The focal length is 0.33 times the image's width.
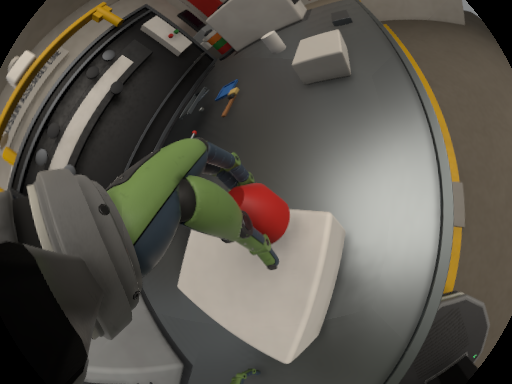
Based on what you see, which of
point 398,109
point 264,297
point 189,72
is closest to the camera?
point 264,297

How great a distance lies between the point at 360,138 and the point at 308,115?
7.20 inches

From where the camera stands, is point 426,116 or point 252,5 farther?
point 252,5

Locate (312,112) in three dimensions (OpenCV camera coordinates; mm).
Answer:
(167, -235, 450)

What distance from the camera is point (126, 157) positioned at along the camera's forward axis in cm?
134.7

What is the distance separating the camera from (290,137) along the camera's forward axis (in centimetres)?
46.7

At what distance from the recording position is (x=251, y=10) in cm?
87.8

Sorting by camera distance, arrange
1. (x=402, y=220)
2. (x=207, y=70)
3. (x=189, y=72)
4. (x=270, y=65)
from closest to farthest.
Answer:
1. (x=402, y=220)
2. (x=270, y=65)
3. (x=189, y=72)
4. (x=207, y=70)

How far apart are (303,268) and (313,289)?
0.030 meters

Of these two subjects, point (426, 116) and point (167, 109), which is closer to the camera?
point (426, 116)

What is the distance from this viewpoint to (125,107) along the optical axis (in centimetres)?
124.4

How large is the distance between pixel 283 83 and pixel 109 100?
1.629 m

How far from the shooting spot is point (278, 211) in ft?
0.530

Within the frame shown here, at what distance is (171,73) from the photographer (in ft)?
5.067

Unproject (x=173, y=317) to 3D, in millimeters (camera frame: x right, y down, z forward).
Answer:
(-321, 488, 486)

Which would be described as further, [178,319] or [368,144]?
[178,319]

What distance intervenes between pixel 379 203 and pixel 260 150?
372mm

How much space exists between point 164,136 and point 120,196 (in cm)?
190.3

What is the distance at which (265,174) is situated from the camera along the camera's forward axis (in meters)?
0.472

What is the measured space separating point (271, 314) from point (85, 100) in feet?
6.505

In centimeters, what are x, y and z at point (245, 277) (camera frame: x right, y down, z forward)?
(-1.6, 12.8, 23.4)

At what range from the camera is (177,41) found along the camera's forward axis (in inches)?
54.10

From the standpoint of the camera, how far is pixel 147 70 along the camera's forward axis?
131.5 centimetres
